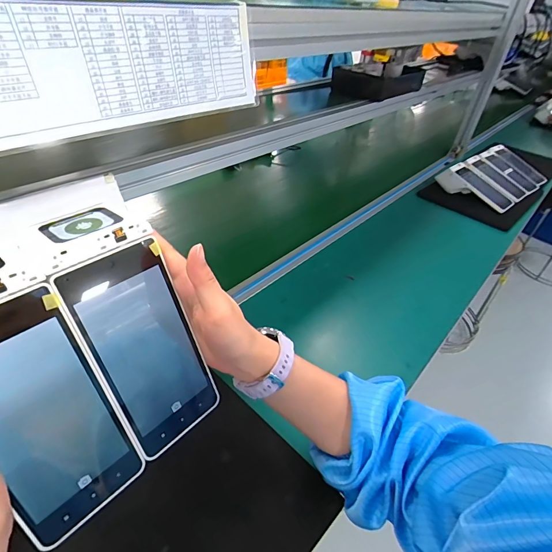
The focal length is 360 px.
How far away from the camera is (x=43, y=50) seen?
0.944 ft

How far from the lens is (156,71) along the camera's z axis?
1.175 feet

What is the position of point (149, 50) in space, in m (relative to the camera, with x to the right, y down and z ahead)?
(-0.123, -0.219, 0.348)

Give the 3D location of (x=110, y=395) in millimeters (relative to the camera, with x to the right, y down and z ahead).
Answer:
(-123, 89, 267)

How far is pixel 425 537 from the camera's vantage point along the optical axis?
0.300m

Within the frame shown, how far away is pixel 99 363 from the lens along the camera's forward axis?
0.260 m

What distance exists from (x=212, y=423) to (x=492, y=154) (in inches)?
49.62

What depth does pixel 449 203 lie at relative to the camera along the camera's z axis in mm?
1004

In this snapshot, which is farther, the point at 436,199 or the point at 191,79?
the point at 436,199

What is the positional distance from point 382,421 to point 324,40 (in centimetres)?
79.2

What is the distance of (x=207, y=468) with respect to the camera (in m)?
0.407

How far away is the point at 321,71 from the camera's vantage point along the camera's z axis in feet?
6.117

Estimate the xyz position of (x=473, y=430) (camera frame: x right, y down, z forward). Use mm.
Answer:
(194, 152, 352)

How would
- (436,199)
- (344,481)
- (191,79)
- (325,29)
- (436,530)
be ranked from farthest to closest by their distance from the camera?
(436,199) > (325,29) > (191,79) > (344,481) > (436,530)

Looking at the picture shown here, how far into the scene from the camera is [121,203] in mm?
481

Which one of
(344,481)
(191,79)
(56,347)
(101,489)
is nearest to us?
(101,489)

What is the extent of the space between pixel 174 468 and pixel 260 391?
0.178 m

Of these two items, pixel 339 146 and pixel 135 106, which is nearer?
pixel 135 106

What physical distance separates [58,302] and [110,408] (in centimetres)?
9.0

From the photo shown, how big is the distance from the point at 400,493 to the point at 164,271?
0.285 metres

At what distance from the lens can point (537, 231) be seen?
7.463ft

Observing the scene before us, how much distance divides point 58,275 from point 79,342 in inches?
1.93
